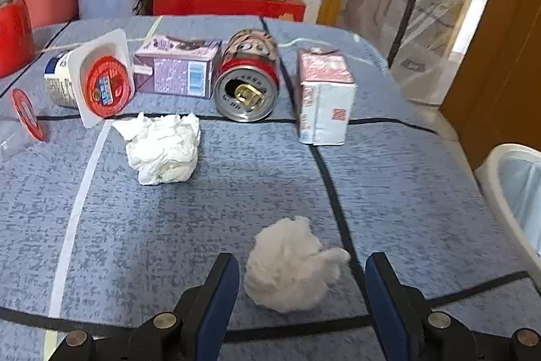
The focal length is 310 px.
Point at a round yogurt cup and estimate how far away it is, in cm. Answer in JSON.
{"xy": [91, 81], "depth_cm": 18.0}
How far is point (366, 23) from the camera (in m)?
1.206
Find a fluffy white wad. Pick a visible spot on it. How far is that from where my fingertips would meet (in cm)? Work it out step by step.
Where the fingertips would meet: at (303, 259), depth ≈ 13.1 cm
Fluffy white wad: at (290, 273), depth ≈ 12.4 cm
Forward = object depth - fingertip depth = 12.4 - 13.1 = -0.7 cm
Right of the fingertips ≈ -0.5 cm
Down from the fingertips ≈ 0.4 cm
Straight-line distance = √(forward² + right² + down²) = √((-0.7)² + (-0.5)² + 0.4²) = 0.9 cm
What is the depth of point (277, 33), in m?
0.390
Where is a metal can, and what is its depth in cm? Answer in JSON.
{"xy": [249, 84], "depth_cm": 22.0}
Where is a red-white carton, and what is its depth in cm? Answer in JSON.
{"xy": [323, 97], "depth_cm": 20.4}
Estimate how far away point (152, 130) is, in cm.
15.8
